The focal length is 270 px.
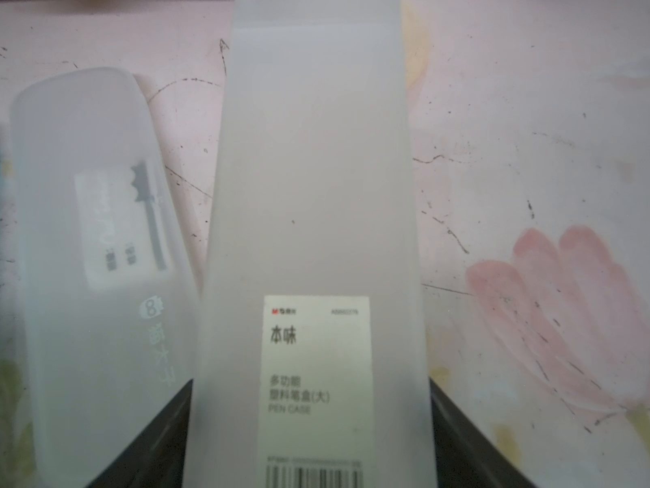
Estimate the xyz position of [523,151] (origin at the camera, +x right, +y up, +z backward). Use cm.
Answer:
(14.4, 6.4, -20.9)

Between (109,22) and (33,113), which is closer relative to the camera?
(33,113)

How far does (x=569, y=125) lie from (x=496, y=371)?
19.2cm

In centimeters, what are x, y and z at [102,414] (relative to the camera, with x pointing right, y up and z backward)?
(-10.6, -7.6, -12.4)

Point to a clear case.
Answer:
[314, 190]

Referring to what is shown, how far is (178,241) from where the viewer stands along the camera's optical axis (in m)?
0.15

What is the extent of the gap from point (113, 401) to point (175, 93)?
0.18m

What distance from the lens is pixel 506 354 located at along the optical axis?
0.16 meters

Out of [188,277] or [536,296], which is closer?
[188,277]

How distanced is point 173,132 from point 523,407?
0.26 metres

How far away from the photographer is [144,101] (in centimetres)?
17.7

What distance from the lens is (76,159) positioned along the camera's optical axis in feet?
0.49

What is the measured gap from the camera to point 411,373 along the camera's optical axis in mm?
85

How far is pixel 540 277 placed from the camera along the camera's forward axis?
17.7cm

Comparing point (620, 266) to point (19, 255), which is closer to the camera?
point (19, 255)

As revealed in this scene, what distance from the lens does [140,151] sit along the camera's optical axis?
0.520 feet

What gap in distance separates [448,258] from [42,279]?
228 millimetres

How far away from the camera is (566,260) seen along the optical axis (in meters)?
0.18
